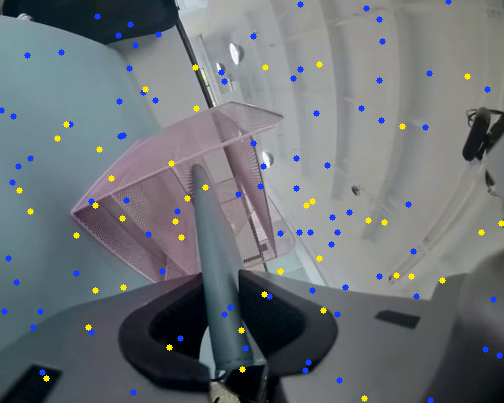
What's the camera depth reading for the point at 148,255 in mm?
265 mm

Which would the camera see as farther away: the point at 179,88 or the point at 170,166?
The point at 179,88

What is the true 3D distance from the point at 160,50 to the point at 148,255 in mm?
692 mm

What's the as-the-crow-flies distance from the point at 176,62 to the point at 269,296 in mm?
731 mm

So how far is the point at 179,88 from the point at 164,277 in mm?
651 mm

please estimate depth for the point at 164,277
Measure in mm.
290 mm

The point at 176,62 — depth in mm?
432 mm

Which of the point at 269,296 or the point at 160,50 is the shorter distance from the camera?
The point at 269,296

